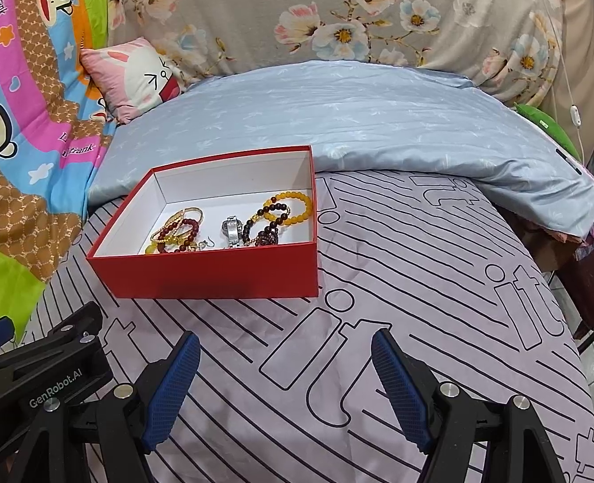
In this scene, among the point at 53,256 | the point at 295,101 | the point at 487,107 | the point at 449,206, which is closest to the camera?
the point at 449,206

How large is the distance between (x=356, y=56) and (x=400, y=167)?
84.0 centimetres

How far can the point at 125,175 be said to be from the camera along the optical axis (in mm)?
410

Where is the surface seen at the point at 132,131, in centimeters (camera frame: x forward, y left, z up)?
(62.4, 45.0, 31.8)

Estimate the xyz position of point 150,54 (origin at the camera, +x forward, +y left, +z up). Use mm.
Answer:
(764, 542, 734)

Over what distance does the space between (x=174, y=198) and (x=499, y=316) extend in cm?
43.6

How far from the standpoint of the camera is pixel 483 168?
14.59 inches

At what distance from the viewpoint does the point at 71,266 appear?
304mm

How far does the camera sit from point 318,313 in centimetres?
23.0

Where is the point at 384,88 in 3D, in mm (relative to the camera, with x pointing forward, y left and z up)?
(693, -258, 452)

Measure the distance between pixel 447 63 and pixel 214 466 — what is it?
131.5 centimetres

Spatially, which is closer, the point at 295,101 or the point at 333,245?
the point at 333,245

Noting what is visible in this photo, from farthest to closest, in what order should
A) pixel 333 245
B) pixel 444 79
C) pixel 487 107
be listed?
pixel 444 79 → pixel 487 107 → pixel 333 245

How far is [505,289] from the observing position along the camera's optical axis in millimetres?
222

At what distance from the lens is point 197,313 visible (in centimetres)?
23.9

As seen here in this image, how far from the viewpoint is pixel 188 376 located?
0.291ft

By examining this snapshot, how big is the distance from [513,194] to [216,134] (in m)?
0.56

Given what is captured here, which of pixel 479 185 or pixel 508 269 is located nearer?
pixel 508 269

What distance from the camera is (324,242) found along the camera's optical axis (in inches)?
11.59

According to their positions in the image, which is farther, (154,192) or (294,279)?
(154,192)

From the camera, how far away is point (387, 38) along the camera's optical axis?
0.83 m

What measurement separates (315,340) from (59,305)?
1.064 feet

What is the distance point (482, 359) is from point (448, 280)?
8.8 centimetres
